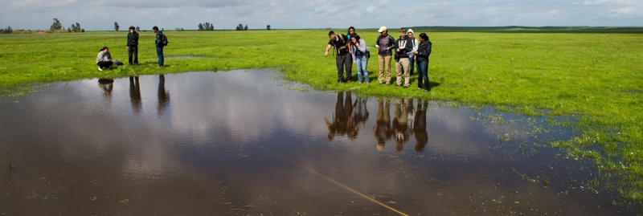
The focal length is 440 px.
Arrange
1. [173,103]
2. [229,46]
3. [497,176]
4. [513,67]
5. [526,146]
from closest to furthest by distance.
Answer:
[497,176], [526,146], [173,103], [513,67], [229,46]

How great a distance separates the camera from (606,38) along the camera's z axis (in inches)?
2331

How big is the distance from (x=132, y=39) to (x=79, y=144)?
50.2 feet

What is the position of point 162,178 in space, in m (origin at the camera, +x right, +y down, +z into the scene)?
(-2.40, 1.07, 6.66)

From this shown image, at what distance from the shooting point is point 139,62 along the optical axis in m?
25.6

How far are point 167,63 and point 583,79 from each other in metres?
20.4

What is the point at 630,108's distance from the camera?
466 inches

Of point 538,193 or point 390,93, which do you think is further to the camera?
point 390,93

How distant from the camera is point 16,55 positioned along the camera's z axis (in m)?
31.0

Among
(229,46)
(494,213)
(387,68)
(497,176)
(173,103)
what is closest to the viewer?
(494,213)

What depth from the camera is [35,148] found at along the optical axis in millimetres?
8219

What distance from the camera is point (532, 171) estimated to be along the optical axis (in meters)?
7.02

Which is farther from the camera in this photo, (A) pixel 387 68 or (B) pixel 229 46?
(B) pixel 229 46

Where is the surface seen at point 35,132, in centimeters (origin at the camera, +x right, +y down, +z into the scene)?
(-608, 53, 936)

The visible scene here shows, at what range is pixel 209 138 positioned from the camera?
896cm

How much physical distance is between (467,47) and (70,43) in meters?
41.7

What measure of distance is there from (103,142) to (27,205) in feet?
10.0

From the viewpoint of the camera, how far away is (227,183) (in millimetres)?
6492

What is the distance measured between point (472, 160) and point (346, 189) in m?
2.56

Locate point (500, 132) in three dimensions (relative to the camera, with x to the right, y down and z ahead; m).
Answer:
(3.86, 0.54, 9.51)

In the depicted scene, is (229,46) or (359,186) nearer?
(359,186)

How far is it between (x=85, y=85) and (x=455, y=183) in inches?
599

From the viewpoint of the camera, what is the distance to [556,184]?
21.3 ft
